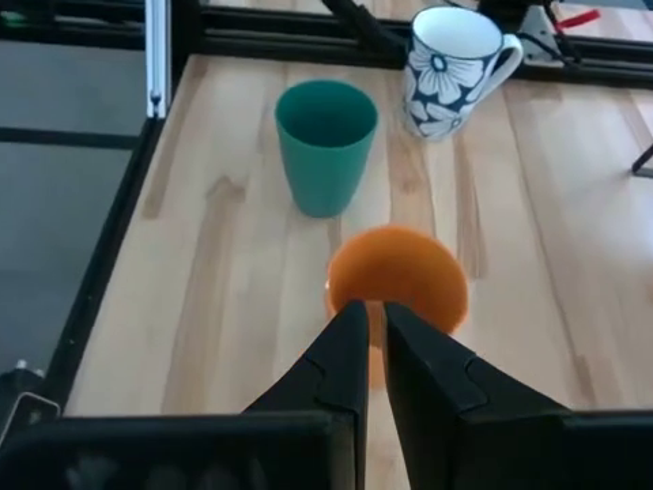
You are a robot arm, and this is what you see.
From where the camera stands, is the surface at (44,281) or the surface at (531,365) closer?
surface at (531,365)
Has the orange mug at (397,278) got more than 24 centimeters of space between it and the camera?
Yes.
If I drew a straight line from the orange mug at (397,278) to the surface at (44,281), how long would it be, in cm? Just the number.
35.8
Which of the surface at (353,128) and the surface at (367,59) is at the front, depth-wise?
surface at (353,128)
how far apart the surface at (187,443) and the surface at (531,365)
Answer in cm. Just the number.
35.6
